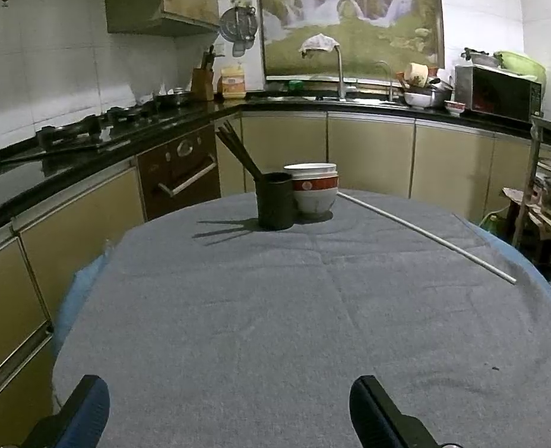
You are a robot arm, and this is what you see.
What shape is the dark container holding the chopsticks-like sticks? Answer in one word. Cylindrical
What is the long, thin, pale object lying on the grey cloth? It is a long, thin stick or rod.
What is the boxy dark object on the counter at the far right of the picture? It looks like a microwave or small oven.
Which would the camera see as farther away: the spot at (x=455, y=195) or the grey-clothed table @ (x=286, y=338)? the spot at (x=455, y=195)
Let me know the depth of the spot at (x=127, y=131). 1011 millimetres
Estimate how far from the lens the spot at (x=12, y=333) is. 508 millimetres
